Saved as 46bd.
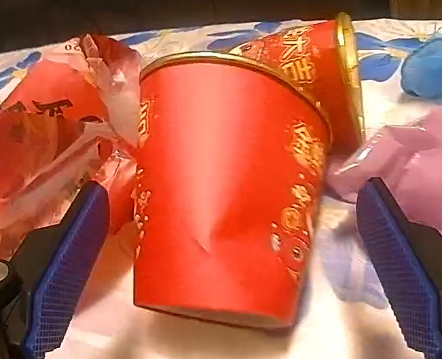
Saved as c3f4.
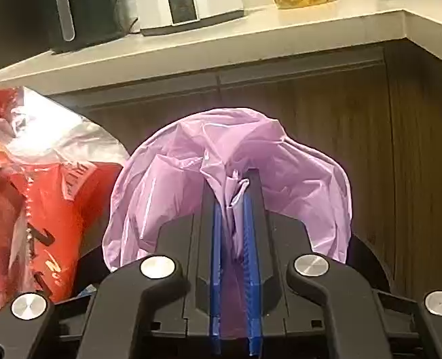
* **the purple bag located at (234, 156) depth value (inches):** 5.0
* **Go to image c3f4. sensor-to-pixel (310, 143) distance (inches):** 29.6
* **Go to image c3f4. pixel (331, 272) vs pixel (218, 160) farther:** pixel (218, 160)
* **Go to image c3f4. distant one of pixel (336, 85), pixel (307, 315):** pixel (336, 85)
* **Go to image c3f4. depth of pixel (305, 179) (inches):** 5.3
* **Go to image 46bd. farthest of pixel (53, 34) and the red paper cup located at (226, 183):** pixel (53, 34)
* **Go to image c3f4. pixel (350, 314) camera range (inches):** 2.8
